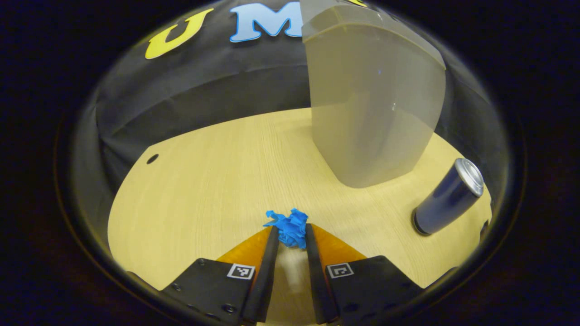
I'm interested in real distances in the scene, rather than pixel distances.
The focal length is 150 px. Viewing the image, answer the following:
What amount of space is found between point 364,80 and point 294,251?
22.3 cm

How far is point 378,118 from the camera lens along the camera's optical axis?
12.2 centimetres

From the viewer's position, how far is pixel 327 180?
0.782 ft

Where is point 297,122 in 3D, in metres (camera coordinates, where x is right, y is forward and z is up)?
(0.028, 0.438, 0.158)

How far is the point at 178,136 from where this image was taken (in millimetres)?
499

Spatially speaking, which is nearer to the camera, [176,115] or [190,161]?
[190,161]

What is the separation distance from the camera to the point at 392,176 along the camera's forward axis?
8.31 inches

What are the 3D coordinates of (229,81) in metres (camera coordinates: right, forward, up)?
(-0.242, 0.461, 0.393)

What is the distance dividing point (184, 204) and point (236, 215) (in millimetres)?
121

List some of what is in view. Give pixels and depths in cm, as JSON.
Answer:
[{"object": "tabletop", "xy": [204, 181], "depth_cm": 25.9}]

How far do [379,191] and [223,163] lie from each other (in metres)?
0.317

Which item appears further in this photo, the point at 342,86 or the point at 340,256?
the point at 342,86

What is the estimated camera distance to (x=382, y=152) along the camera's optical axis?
6.13 inches

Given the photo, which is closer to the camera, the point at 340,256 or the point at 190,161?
the point at 340,256

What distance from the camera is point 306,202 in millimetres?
208

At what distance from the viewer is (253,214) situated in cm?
19.7

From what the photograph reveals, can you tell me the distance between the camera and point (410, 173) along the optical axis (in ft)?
0.729

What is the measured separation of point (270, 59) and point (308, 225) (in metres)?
0.648
